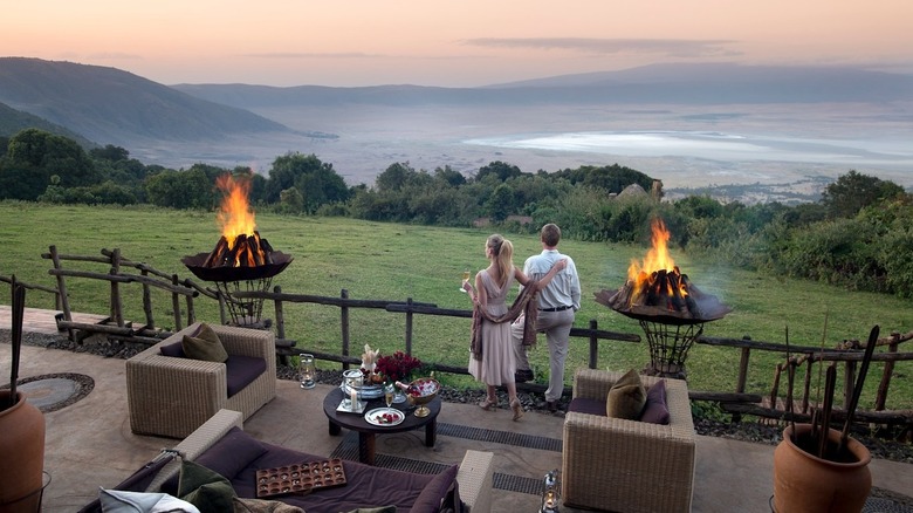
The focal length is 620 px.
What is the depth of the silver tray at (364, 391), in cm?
550.8
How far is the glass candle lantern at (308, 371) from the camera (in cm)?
692.6
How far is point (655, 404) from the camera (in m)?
4.840
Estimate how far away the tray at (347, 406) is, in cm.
534.4
